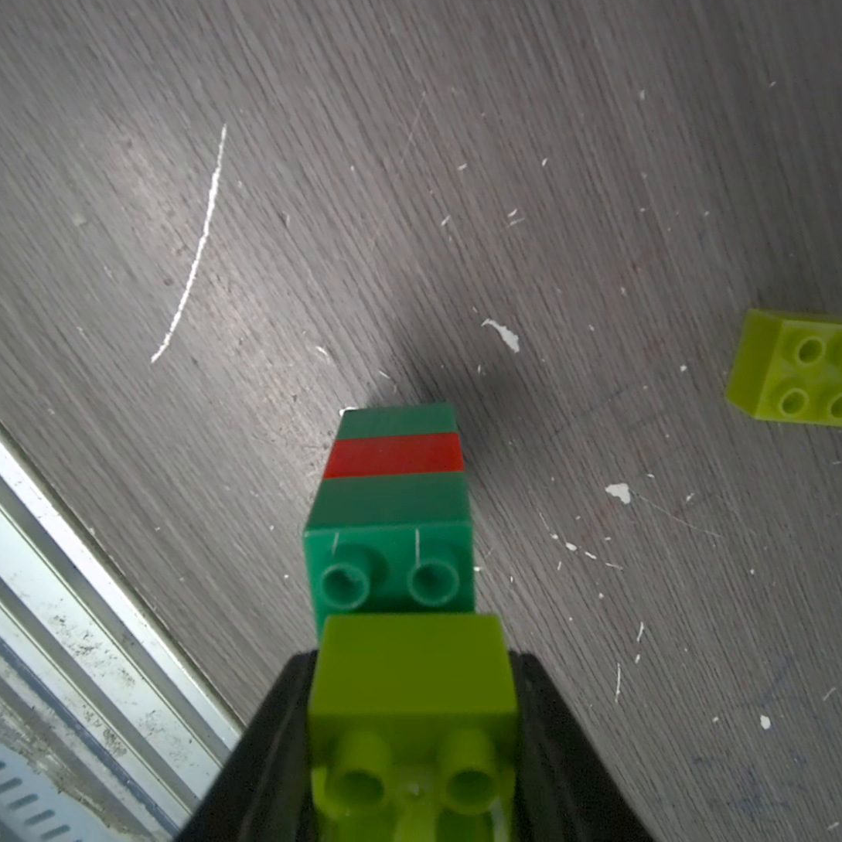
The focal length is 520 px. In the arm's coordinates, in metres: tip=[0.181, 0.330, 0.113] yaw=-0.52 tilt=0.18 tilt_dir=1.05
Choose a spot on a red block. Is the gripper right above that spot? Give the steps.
Red block: at (391, 453)
Going straight down, the gripper lands at: (429, 679)
Offset right in the picture ≈ -0.010 m
Offset up in the picture ≈ 0.027 m
Picture right, in the arm's axes = (cos(yaw), sin(yaw)) = (cos(-0.52), sin(-0.52)) = (0.868, -0.497)
Picture up, in the arm's axes = (-sin(yaw), cos(yaw)) = (0.497, 0.868)
Move = offset right × picture right + offset up × picture up = -0.010 × (0.868, -0.497) + 0.027 × (0.497, 0.868) = (0.005, 0.028) m
New position = tip + move = (0.181, 0.330) + (0.005, 0.028) = (0.186, 0.358) m
Length of the move = √(0.005² + 0.028²) = 0.028 m
Lined up (within 0.02 m)? 0.028 ≥ 0.02, so no
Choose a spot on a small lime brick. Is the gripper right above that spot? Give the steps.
Small lime brick: at (803, 356)
Going straight down, the gripper lands at: (429, 679)
Offset right in the picture ≈ 0.116 m
Offset up in the picture ≈ 0.039 m
Picture right, in the arm's axes = (cos(yaw), sin(yaw)) = (cos(-0.52), sin(-0.52)) = (0.868, -0.497)
Picture up, in the arm's axes = (-sin(yaw), cos(yaw)) = (0.497, 0.868)
Move = offset right × picture right + offset up × picture up = 0.116 × (0.868, -0.497) + 0.039 × (0.497, 0.868) = (0.120, -0.024) m
New position = tip + move = (0.181, 0.330) + (0.120, -0.024) = (0.301, 0.306) m
Length of the move = √(0.120² + (-0.024)²) = 0.122 m
Lined up (within 0.02 m)? 0.122 ≥ 0.02, so no
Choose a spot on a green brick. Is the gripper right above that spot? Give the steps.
Green brick: at (386, 540)
Going straight down, the gripper lands at: (429, 679)
Offset right in the picture ≈ -0.008 m
Offset up in the picture ≈ 0.023 m
Picture right, in the arm's axes = (cos(yaw), sin(yaw)) = (cos(-0.52), sin(-0.52)) = (0.868, -0.497)
Picture up, in the arm's axes = (-sin(yaw), cos(yaw)) = (0.497, 0.868)
Move = offset right × picture right + offset up × picture up = -0.008 × (0.868, -0.497) + 0.023 × (0.497, 0.868) = (0.004, 0.024) m
New position = tip + move = (0.181, 0.330) + (0.004, 0.024) = (0.185, 0.354) m
Length of the move = √(0.004² + 0.024²) = 0.024 m
Lined up (within 0.02 m)? 0.024 ≥ 0.02, so no
